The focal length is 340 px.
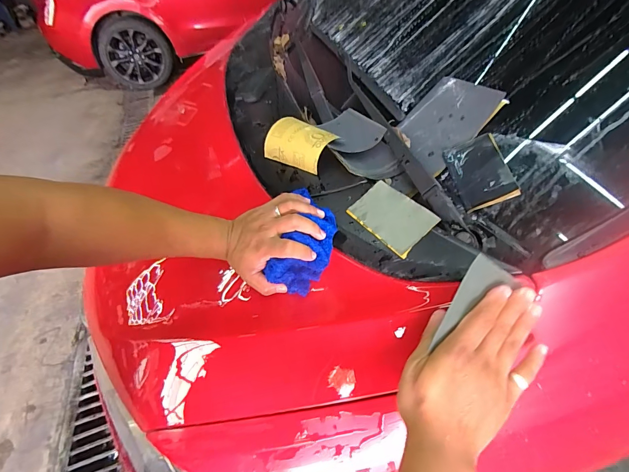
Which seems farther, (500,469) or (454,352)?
(500,469)

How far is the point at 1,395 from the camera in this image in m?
1.465

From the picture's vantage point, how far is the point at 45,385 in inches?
58.40

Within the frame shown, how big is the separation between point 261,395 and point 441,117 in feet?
1.666

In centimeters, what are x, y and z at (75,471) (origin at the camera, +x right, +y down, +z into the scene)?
(-88.7, 87.6, 124.5)

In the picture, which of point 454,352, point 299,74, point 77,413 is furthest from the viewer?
point 77,413

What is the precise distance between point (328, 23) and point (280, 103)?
1.270ft

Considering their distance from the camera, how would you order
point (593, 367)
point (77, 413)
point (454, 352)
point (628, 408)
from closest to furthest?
point (454, 352) < point (593, 367) < point (628, 408) < point (77, 413)

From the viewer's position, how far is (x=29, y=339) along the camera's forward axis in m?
1.646

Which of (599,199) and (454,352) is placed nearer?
(454,352)

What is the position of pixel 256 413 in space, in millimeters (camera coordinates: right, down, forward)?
(-76, 234, 443)

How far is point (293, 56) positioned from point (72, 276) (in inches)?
67.07

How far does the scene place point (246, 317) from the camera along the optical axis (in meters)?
0.481

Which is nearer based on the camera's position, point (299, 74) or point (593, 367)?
point (593, 367)

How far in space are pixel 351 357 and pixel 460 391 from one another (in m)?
0.140

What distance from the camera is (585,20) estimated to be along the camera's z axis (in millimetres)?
494

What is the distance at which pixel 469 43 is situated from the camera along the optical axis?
59.9 centimetres

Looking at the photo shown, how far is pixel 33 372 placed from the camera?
60.16 inches

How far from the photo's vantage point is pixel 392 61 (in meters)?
0.709

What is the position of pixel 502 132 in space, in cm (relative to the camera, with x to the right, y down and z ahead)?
(27.6, -15.2, 49.2)

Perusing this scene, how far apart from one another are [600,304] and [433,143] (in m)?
0.317

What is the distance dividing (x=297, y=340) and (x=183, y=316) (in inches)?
8.55

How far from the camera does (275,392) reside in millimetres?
440
